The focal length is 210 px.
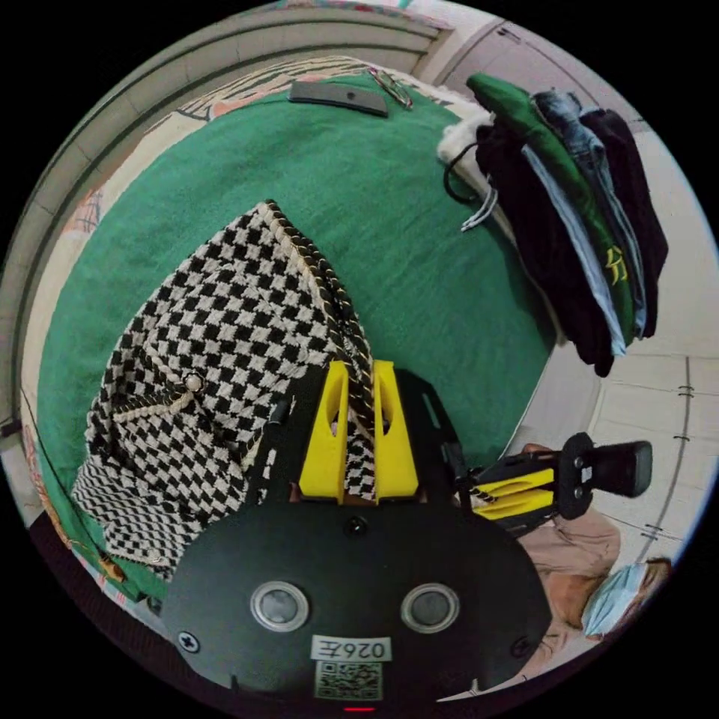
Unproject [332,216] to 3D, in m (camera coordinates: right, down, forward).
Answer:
(-0.028, -0.135, 0.161)

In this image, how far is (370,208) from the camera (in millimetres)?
171

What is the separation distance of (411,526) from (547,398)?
370 mm

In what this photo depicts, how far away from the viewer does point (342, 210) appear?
164 mm

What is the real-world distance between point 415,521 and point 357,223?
0.695ft

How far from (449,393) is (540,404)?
207 mm

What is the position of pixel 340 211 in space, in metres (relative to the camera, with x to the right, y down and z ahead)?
(-0.022, -0.141, 0.163)

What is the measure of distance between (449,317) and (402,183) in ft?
0.523

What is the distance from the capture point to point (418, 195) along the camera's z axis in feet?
0.604

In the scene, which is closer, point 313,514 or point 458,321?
point 313,514

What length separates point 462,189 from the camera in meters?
0.204

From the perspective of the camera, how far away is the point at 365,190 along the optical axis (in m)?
0.168

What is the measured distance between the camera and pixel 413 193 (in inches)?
7.17

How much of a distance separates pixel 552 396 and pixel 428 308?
298 millimetres

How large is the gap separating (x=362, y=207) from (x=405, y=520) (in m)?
0.227

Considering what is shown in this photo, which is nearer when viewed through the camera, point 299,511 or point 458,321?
point 299,511

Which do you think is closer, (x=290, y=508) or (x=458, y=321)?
(x=290, y=508)

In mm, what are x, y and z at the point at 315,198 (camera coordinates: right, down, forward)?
(-46, -157, 158)

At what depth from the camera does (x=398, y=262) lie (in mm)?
181

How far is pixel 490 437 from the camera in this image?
8.99 inches

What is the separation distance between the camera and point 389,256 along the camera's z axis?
7.02 inches
